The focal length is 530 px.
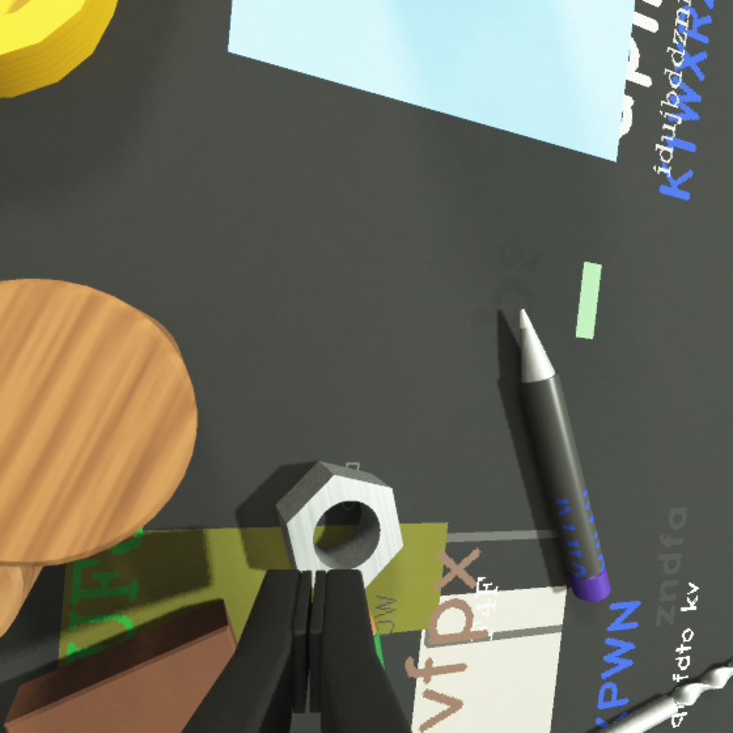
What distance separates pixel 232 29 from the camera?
0.147 meters

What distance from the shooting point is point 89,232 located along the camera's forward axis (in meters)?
0.139

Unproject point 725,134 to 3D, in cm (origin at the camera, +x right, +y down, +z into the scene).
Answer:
(14.7, -9.5, 21.6)

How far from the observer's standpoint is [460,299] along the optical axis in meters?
0.178

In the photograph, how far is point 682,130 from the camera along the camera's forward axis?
207 millimetres

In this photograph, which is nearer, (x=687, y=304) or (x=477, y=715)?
(x=477, y=715)

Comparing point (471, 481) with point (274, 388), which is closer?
point (274, 388)

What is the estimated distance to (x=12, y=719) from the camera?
12.7cm

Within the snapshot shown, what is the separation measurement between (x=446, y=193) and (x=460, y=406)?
7.2 centimetres

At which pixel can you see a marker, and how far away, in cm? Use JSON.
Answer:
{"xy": [560, 467], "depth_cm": 18.3}

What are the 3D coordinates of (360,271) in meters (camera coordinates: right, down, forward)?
(-0.002, -0.030, 0.165)

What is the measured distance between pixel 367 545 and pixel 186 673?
5.9 centimetres

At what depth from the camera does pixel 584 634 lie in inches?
8.18

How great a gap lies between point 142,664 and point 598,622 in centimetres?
17.0

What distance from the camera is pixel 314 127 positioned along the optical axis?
0.516 feet

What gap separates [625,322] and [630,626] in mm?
124

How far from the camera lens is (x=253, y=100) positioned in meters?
0.151

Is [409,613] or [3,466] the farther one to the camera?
[409,613]

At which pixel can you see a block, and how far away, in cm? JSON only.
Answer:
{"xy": [131, 681], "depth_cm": 13.4}

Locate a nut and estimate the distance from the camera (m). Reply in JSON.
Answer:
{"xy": [363, 542], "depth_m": 0.163}

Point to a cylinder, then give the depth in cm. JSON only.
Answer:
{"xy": [85, 420], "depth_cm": 6.3}
